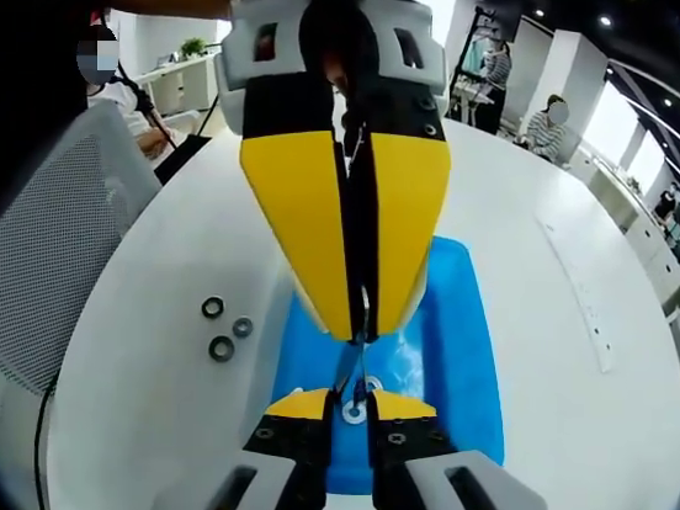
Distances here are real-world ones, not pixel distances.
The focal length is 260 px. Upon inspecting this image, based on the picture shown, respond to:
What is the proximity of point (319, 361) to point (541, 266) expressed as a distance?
0.31 m

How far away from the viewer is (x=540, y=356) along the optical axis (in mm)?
184

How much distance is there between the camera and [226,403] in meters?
0.14

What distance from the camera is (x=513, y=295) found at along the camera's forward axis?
23.2 cm

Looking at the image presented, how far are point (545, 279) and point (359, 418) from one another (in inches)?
11.30

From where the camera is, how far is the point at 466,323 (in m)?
0.16

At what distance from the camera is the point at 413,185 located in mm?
56

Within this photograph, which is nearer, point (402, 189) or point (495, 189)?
point (402, 189)

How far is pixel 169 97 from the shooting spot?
2359mm

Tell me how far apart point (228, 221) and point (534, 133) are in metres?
2.20

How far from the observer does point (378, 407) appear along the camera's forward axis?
3.40 inches

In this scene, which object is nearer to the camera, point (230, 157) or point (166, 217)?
point (166, 217)

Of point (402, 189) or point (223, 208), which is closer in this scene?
point (402, 189)

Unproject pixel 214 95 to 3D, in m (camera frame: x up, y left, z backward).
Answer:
(2.124, 1.655, -2.678)

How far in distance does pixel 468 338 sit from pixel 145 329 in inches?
9.58

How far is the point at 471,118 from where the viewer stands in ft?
6.21

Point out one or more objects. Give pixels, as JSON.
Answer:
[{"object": "tweezers", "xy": [351, 365]}]

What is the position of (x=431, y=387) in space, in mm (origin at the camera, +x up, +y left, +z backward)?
(-93, -65, -159)
